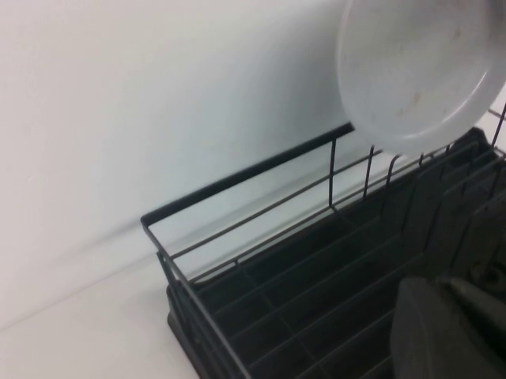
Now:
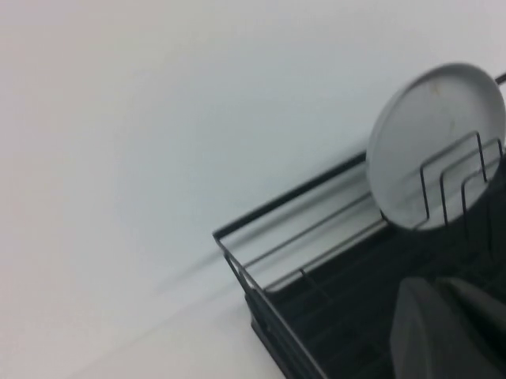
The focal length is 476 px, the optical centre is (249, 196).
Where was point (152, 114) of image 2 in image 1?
[73, 39]
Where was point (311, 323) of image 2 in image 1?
[244, 327]
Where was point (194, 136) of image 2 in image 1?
[128, 80]
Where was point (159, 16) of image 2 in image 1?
out of view
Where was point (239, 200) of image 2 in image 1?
[171, 166]
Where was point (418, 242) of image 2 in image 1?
[365, 240]
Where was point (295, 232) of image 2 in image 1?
[227, 205]
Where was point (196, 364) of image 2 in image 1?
[96, 364]
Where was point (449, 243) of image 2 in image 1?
[397, 246]
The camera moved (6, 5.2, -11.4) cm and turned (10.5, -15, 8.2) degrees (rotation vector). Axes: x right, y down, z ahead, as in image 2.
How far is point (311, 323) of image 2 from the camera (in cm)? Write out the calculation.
In image 1: (244, 327)
Lens distortion: small
Without the rotation = (244, 327) rotated by (-10.5, 15, -8.2) degrees = (404, 424)
Shift in y = 424 - 323 = 101 px
Pixels from centre = 424 - 196 = 228 px
Depth = (focal length × move down - pixels from centre × move ahead) / shift = (476 × 5.2 - 228 × (-11.4)) / 101 = (2475.2 - (-2599.2)) / 101 = 5074.4 / 101 = 50.2 cm
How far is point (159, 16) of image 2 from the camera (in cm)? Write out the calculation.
In image 1: out of view, so can't triangulate
Depth ≈ 46.0 cm
